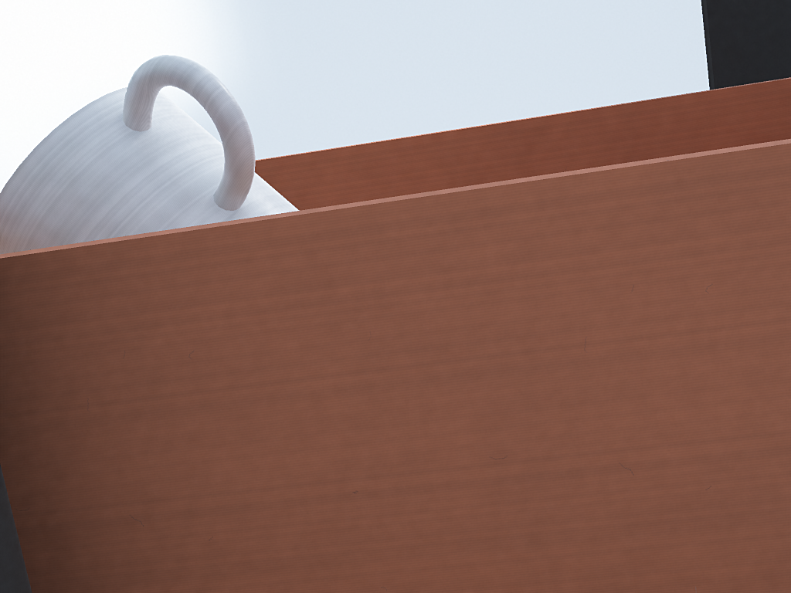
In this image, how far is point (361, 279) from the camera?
0.771 feet

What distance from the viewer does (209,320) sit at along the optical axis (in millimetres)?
241

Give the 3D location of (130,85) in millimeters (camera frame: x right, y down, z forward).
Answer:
(-87, -69, 338)

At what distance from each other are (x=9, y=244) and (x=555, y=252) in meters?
0.203

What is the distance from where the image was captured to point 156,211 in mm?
335

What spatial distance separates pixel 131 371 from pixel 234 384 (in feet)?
0.083

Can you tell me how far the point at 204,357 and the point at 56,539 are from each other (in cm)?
6.3

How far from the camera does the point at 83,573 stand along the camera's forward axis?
259mm

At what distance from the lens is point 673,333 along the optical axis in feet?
0.754

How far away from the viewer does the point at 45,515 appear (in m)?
0.257

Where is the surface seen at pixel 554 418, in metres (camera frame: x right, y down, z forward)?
(0.037, 0.028, 0.237)

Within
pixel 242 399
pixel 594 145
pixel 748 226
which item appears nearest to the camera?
pixel 748 226

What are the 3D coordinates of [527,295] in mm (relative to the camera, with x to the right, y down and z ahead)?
(30, 0, 231)

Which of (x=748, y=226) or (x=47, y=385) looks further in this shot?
(x=47, y=385)

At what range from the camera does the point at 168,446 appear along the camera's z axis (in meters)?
0.249

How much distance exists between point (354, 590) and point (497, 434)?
0.054 meters

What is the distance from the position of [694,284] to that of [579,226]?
0.028 metres

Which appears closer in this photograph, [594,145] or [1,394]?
[1,394]

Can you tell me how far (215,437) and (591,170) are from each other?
0.355 ft

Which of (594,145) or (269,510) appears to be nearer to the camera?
(269,510)

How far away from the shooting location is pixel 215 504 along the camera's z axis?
0.251 m

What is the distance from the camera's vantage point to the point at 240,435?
246 millimetres

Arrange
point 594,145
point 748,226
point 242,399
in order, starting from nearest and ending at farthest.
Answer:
point 748,226, point 242,399, point 594,145
